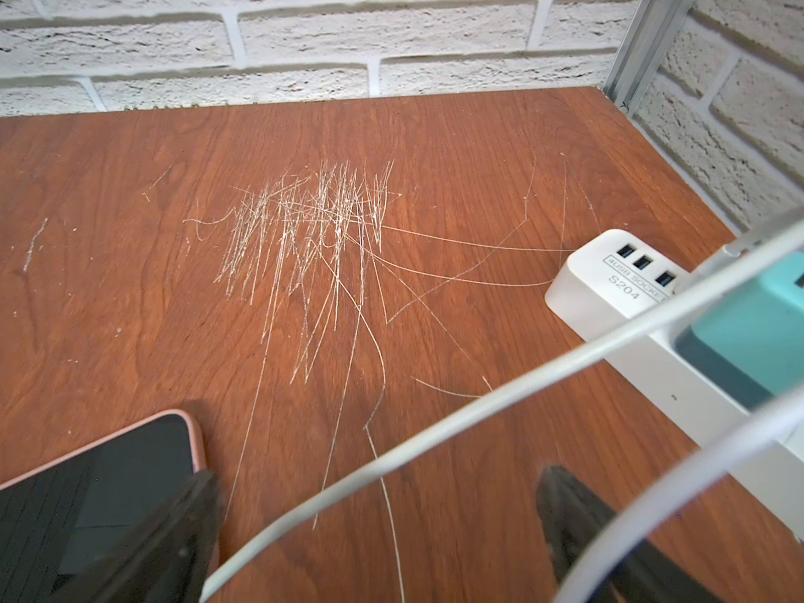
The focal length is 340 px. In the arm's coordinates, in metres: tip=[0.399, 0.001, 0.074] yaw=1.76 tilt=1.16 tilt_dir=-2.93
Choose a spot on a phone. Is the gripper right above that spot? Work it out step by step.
Phone: at (5, 547)
Where the gripper would land: (389, 524)
Offset right in the image ~ -0.157 m
Offset up in the image ~ -0.010 m
Image right, in the arm's axes = (cos(yaw), sin(yaw)) = (cos(1.76), sin(1.76)) = (-0.188, 0.982)
Image up, in the arm's axes = (-sin(yaw), cos(yaw)) = (-0.982, -0.188)
Move = offset right * image right + offset up * image up = -0.157 * (-0.188, 0.982) + (-0.010) * (-0.982, -0.188) = (0.039, -0.152) m
Goal = tip + move = (0.399, 0.001) + (0.039, -0.152) = (0.438, -0.151) m
Distance to move = sqrt(0.039**2 + (-0.152)**2) = 0.157 m
Lined up (within 0.02 m)? 0.157 >= 0.02, so no
